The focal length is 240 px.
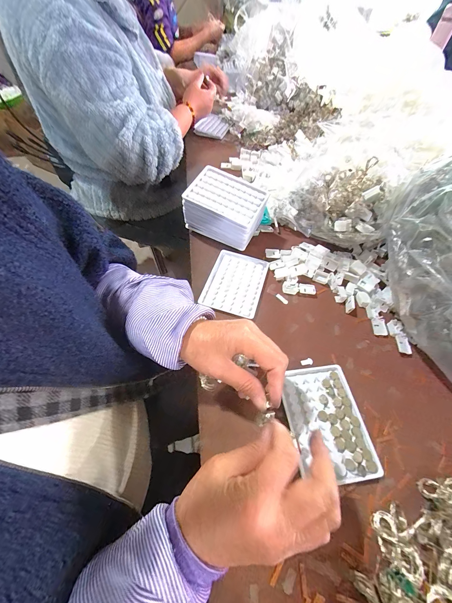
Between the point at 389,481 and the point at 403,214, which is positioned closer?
the point at 389,481

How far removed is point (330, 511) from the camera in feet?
0.585

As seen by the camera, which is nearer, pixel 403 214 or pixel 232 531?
pixel 232 531

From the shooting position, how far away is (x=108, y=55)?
467 millimetres

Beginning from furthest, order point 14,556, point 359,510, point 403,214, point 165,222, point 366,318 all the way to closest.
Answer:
1. point 165,222
2. point 366,318
3. point 403,214
4. point 359,510
5. point 14,556

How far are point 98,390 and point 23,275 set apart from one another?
13.7 cm

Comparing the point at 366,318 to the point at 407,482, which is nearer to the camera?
the point at 407,482

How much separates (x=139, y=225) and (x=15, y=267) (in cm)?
62.3

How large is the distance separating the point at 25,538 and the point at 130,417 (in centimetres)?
17.1

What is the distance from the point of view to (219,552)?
175 mm

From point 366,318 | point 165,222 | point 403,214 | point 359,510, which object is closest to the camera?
point 359,510

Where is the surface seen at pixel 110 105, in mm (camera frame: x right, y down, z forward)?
(-238, -402, 491)

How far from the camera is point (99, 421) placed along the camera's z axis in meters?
0.268

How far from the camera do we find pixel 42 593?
164mm

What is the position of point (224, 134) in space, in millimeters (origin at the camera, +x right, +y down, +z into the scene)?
(-4, -508, 727)

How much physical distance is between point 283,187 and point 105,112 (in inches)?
15.91

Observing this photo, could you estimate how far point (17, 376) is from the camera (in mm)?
182

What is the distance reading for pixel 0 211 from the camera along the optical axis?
0.193m

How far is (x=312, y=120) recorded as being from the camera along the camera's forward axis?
2.294 ft

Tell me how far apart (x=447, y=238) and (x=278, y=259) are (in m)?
0.234

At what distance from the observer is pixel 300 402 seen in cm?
31.2

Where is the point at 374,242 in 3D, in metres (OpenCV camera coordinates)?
(0.300, -0.118, 0.482)

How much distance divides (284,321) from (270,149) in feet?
1.743
